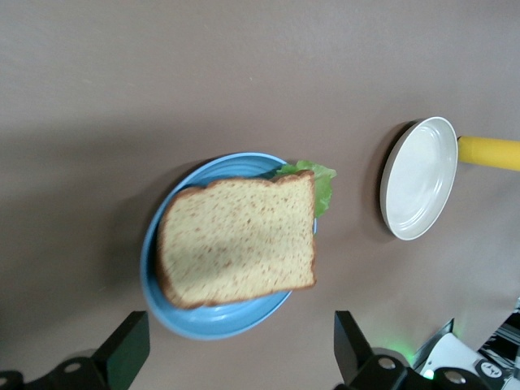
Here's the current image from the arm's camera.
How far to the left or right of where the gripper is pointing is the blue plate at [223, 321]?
left by 3.4cm
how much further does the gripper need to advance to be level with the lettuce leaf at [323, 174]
19.1cm
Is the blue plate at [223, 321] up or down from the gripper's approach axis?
down
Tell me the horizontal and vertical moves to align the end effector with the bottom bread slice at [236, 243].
left by 1.5cm, up by 0.7cm
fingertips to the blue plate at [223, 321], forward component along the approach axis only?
17.8cm
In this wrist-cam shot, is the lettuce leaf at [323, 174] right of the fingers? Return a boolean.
true
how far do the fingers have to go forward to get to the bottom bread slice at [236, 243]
13.8cm
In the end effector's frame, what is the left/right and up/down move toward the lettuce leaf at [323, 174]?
right by 7.8cm, up by 7.3cm
